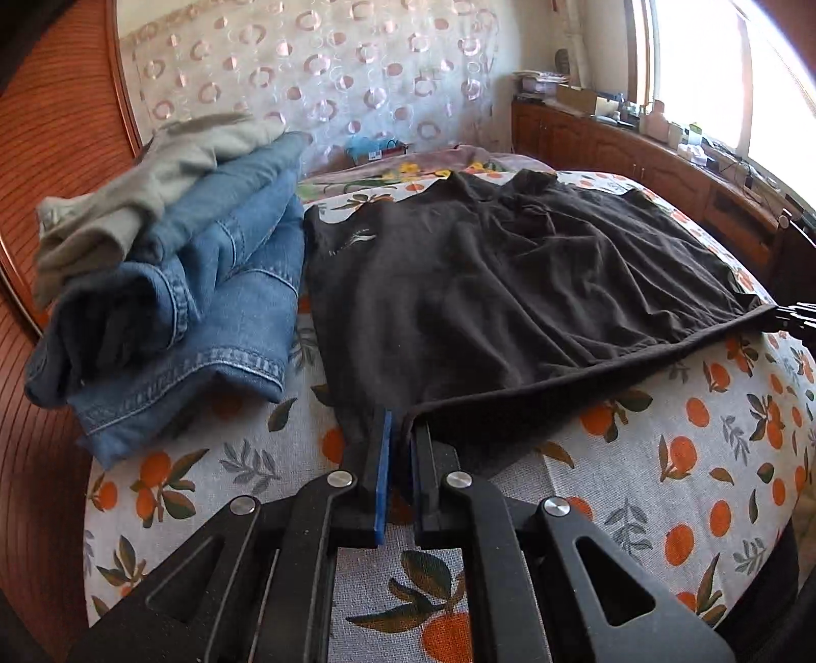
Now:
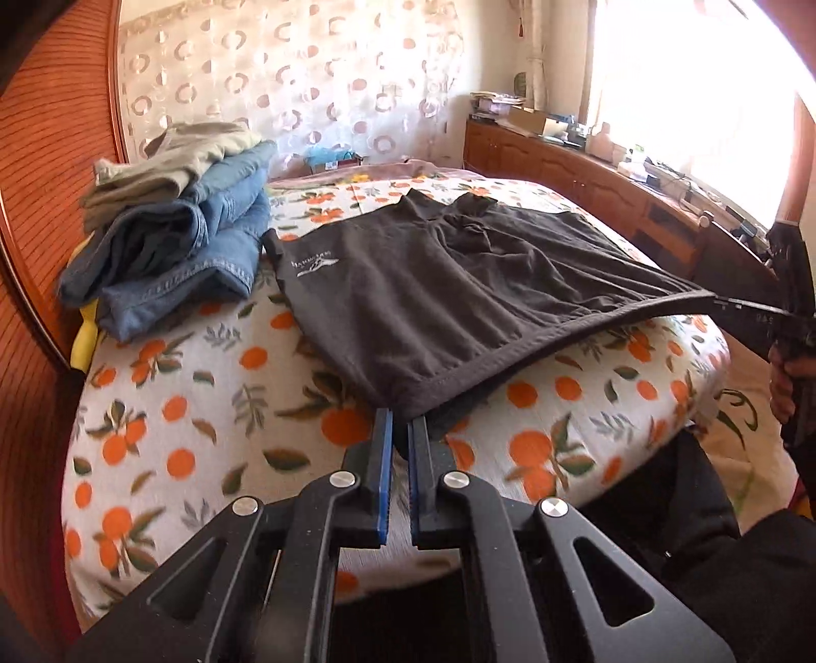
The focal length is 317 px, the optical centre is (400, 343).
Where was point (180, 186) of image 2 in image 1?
[123, 240]
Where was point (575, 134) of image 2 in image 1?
[627, 114]
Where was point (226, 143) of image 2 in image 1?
[220, 141]
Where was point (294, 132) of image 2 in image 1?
[331, 123]
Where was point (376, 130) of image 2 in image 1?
[418, 115]
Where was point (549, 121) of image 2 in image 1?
[599, 100]
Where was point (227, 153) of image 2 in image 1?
[224, 157]
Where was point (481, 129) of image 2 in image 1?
[528, 110]
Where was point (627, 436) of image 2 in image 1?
[756, 564]
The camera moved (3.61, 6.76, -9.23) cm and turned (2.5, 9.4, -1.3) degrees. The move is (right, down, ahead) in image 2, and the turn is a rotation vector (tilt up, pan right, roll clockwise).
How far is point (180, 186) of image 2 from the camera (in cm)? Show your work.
Same point in image 1: (123, 240)
Lens distortion: too large to triangulate
Estimated depth ≈ 15.1 cm
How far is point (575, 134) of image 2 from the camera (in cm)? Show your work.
Same point in image 1: (627, 114)
Lens distortion: too large to triangulate
Estimated depth ≈ 138.4 cm
